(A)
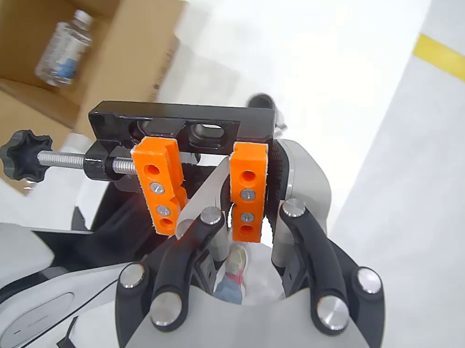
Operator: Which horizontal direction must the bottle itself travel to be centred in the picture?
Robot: right
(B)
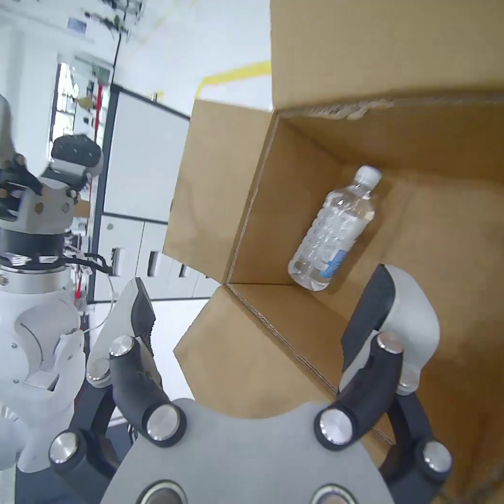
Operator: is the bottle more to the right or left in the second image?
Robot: right
